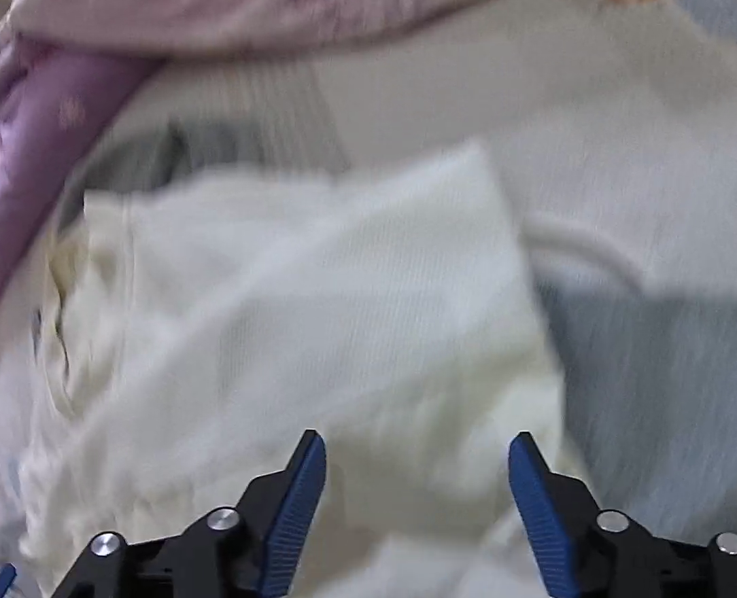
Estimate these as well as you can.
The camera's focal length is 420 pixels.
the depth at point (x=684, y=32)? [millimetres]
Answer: 159 mm
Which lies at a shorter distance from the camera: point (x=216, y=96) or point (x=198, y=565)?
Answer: point (x=198, y=565)
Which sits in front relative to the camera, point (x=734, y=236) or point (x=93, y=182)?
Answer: point (x=734, y=236)
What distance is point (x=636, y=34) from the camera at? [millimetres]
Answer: 172 mm
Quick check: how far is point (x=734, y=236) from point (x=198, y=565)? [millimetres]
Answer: 222 mm
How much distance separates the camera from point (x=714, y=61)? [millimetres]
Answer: 149 mm
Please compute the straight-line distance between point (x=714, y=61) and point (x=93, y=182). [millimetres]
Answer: 508 mm
